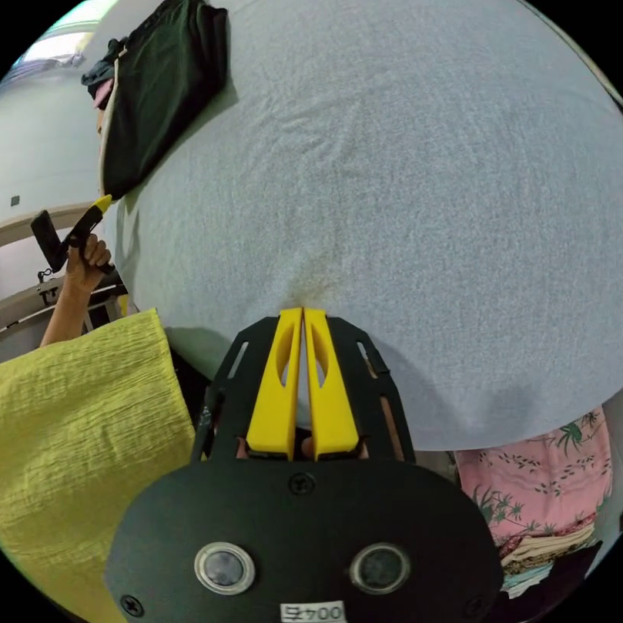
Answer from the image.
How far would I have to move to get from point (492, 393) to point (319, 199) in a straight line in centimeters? 21.3 cm
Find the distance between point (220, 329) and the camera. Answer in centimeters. 25.0 cm
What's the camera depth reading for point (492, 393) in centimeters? 13.4 cm
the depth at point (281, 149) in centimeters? 15.4 cm
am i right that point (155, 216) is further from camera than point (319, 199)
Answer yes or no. Yes
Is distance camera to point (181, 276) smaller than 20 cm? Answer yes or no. No
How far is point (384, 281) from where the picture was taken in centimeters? 15.3 cm
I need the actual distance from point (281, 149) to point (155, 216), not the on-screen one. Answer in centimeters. 23.0 cm
